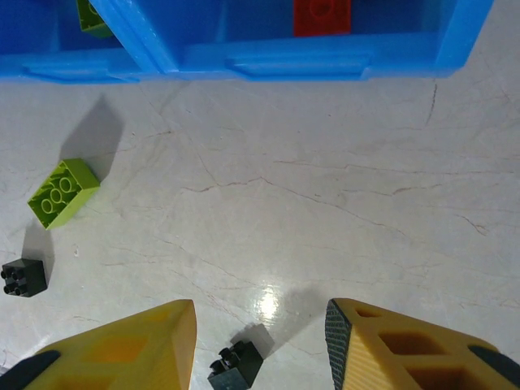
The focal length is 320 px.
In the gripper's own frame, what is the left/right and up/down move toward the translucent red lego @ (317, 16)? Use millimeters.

32 mm right and 84 mm up

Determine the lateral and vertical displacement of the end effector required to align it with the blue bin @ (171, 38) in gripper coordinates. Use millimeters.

47 mm left and 73 mm up

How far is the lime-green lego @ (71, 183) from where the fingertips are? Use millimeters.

~239 mm

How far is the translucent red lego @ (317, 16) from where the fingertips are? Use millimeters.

~164 mm

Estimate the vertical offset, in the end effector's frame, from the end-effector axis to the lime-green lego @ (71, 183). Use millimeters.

36 mm down

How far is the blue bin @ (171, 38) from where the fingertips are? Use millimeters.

~147 mm

